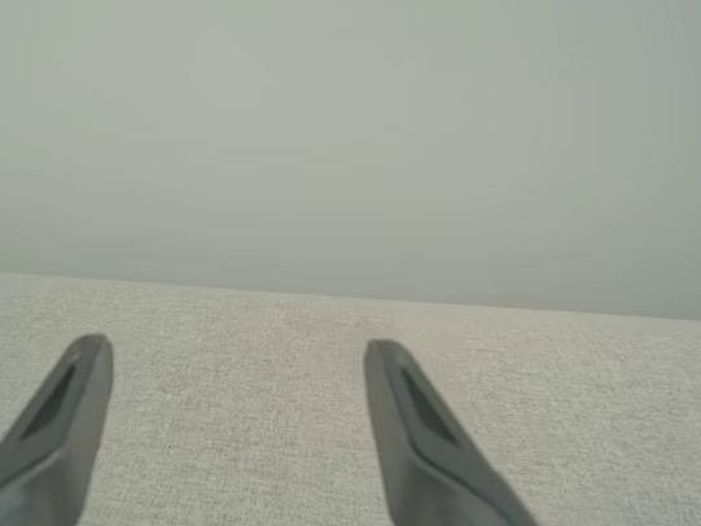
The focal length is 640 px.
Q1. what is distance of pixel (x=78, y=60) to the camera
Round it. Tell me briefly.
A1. In camera coordinates, pixel (x=78, y=60) has a depth of 59 centimeters.

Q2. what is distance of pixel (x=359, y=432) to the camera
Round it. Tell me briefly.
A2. In camera coordinates, pixel (x=359, y=432) has a depth of 31 centimeters.

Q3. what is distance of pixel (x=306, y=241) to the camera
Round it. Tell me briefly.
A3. In camera coordinates, pixel (x=306, y=241) has a depth of 65 centimeters.

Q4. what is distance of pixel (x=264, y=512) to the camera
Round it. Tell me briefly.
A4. In camera coordinates, pixel (x=264, y=512) has a depth of 26 centimeters.

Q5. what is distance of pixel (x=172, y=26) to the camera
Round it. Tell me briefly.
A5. In camera coordinates, pixel (x=172, y=26) has a depth of 57 centimeters.

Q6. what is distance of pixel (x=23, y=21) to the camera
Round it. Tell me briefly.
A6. In camera coordinates, pixel (x=23, y=21) has a depth of 58 centimeters.

